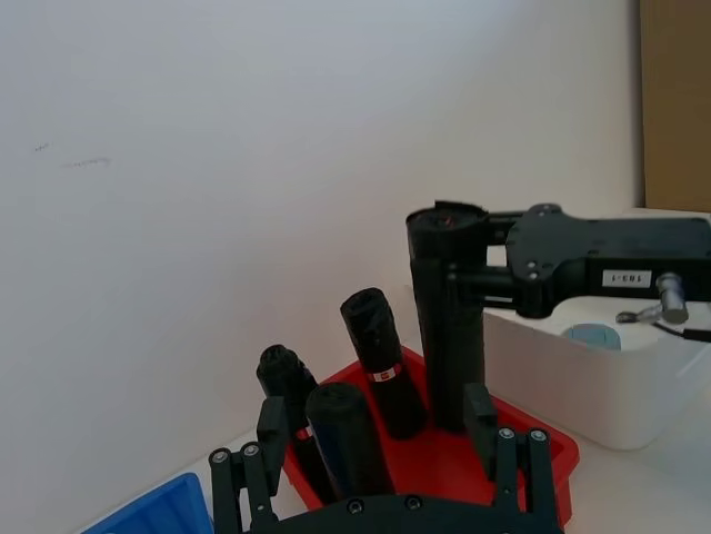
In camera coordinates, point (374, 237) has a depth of 0.579 m.
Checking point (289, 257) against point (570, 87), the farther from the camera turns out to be point (570, 87).
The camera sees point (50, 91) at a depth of 0.388 m.
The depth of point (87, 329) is 0.431 m.
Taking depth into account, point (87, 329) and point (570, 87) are 0.769 m apart.
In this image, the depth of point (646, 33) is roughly 0.752 m.
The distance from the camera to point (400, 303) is 0.619 m.
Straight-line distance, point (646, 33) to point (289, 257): 0.736 m.
